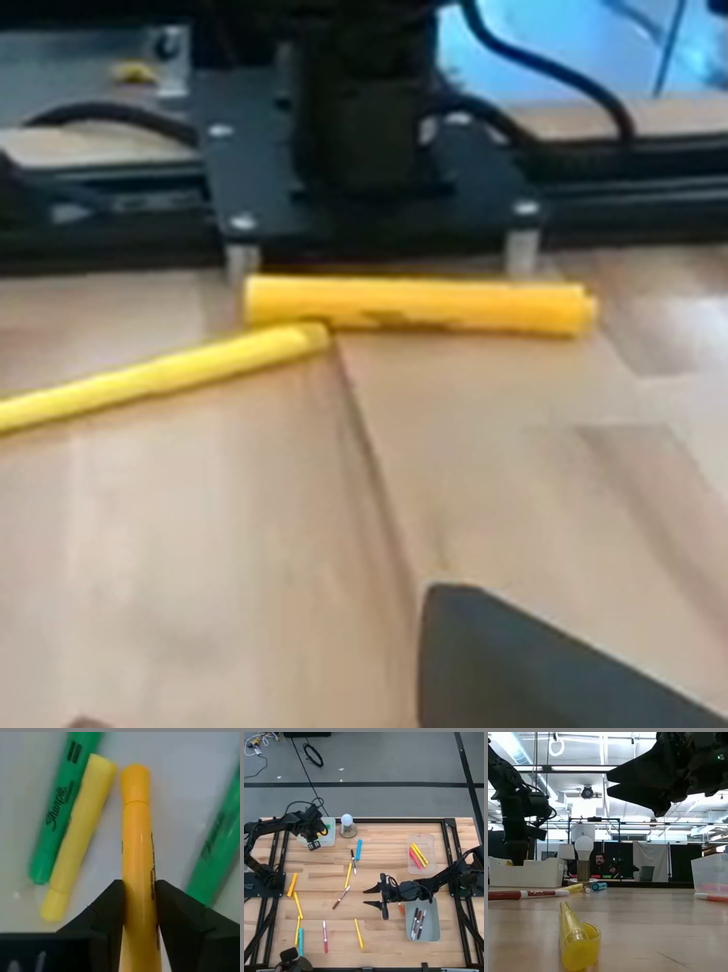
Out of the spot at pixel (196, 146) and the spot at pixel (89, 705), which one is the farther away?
the spot at pixel (196, 146)
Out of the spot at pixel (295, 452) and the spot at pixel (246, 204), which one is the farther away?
the spot at pixel (246, 204)
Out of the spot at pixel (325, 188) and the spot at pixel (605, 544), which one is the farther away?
the spot at pixel (325, 188)
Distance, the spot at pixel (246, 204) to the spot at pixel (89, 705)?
about 25.5cm
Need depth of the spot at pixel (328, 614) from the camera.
about 34.9cm
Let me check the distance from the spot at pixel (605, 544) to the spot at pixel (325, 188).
about 21.0cm
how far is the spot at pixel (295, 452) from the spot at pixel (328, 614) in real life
about 7.9cm
